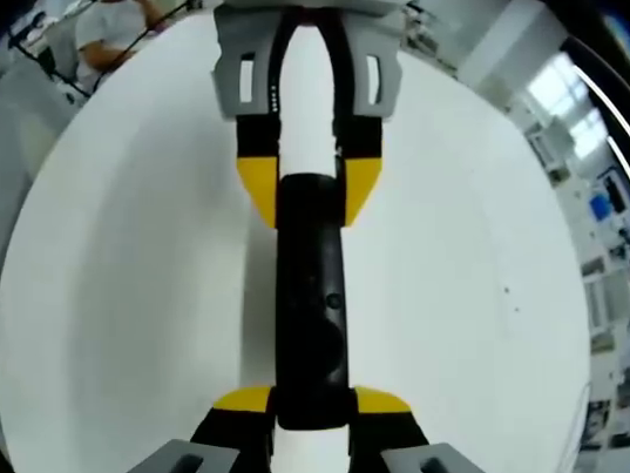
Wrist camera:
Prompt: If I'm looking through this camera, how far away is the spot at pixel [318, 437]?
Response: 0.14 meters

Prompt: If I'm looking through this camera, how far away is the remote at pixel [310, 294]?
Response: 0.12 meters

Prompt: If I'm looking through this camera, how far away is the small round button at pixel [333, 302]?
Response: 0.12 meters

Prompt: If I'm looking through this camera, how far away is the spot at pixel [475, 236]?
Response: 0.27 meters

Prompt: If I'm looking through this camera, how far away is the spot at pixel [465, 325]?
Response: 0.21 meters

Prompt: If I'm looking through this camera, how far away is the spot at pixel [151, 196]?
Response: 0.18 meters

